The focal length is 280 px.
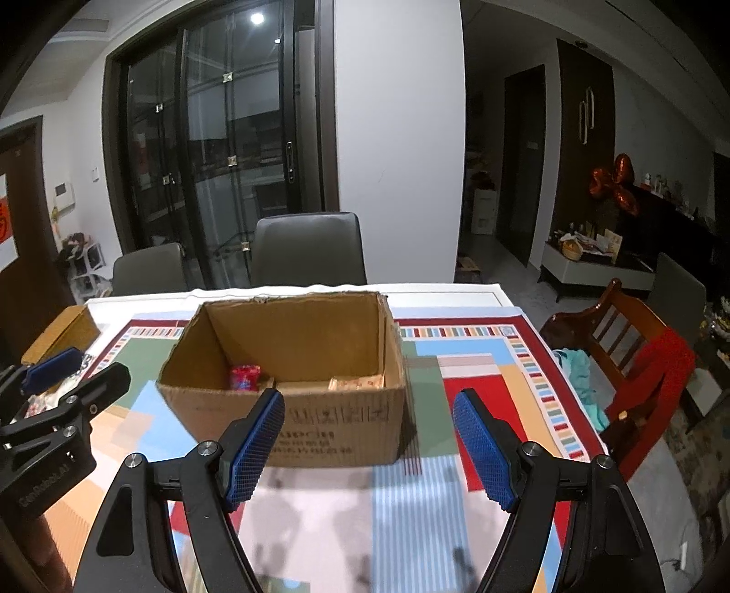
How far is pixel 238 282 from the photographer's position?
64.86 inches

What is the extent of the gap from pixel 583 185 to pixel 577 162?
0.212 meters

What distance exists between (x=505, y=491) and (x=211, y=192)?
171.6 centimetres

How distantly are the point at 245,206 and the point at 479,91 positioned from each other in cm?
328.6

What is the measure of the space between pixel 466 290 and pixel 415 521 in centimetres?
51.6

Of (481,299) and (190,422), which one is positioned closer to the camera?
(190,422)

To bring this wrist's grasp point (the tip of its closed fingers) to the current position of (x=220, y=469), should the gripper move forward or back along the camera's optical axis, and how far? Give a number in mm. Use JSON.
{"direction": "back", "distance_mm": 64}

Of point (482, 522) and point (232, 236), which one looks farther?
point (232, 236)

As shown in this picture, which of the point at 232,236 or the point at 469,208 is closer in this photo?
the point at 232,236

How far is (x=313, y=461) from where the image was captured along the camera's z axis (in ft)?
0.891

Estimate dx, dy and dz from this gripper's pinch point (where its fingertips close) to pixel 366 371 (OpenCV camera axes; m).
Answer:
(-0.005, 0.043, 0.260)

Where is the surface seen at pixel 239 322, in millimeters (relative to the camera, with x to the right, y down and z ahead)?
(-163, 11, 330)

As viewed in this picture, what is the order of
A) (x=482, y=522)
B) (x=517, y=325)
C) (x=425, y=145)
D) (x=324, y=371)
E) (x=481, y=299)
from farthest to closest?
(x=425, y=145) → (x=481, y=299) → (x=517, y=325) → (x=324, y=371) → (x=482, y=522)

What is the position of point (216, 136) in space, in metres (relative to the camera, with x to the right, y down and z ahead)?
(-0.812, -0.949, 1.121)

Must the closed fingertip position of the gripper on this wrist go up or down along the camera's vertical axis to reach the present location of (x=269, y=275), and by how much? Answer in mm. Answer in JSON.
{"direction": "up", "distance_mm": 167}

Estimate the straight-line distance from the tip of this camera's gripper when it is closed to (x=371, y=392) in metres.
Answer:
0.079

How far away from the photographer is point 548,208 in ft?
6.395

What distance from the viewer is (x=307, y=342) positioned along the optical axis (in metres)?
0.355

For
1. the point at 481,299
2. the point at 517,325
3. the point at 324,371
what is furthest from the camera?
the point at 481,299

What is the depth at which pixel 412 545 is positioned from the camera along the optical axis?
20.8 centimetres

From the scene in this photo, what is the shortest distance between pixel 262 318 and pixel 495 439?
306mm

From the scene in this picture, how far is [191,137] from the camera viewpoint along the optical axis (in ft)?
3.634

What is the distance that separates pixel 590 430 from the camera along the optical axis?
28.4 centimetres

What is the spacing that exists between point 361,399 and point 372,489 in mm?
139

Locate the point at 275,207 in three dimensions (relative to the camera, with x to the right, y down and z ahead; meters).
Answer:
(-0.498, -0.572, 1.374)

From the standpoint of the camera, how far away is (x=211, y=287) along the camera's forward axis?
1.624 metres

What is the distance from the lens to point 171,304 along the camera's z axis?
2.041ft
